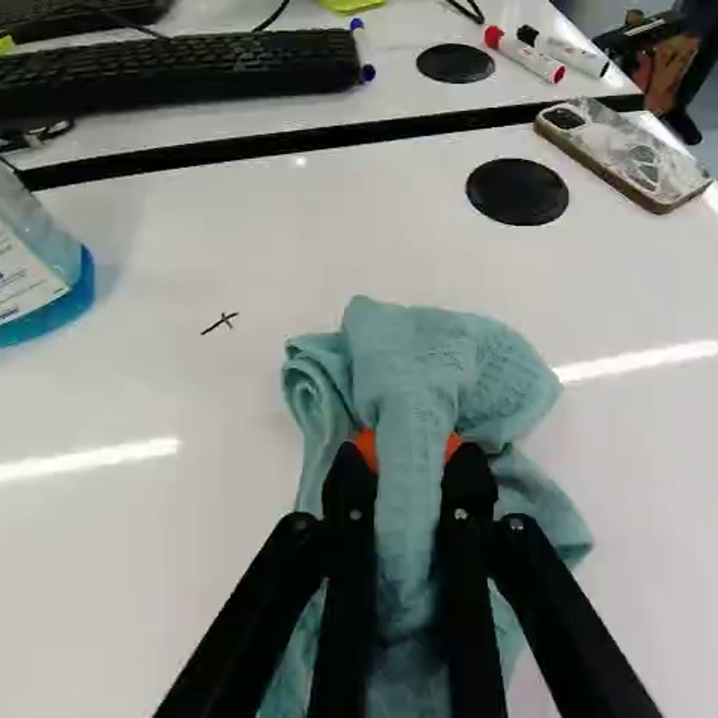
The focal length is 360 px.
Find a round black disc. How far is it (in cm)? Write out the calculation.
Position in the image: (518, 193)
Endpoints: (465, 192), (569, 192)
Size in pixels = 569 − 465 = 104 px
Real size ≈ 9.1 cm
Depth = focal length × real size / size in pixels = 360 × 9.1 / 104 = 31.5 cm
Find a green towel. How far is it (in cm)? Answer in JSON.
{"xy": [428, 367], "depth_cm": 14.8}
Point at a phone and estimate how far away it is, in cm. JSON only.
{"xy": [624, 153], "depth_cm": 32.6}
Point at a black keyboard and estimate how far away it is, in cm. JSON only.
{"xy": [153, 75], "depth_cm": 33.7}
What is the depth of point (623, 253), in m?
0.282
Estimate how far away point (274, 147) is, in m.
0.349
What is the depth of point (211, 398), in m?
0.220
